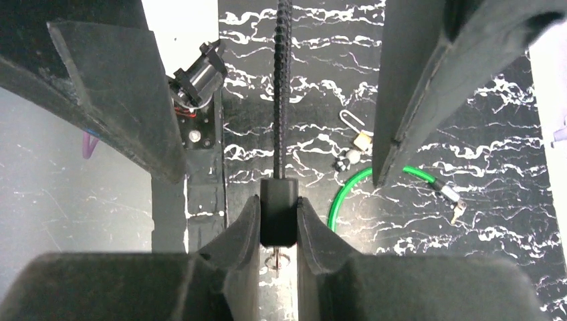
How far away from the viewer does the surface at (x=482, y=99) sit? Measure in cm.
Roughly 63cm.
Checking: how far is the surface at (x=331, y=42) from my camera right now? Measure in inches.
23in, roughly.
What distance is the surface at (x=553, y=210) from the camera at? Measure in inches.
25in from the camera.
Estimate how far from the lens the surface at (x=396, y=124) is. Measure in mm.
Somewhere near 87mm.
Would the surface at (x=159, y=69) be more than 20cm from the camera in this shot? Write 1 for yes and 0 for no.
0
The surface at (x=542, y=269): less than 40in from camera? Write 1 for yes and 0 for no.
1
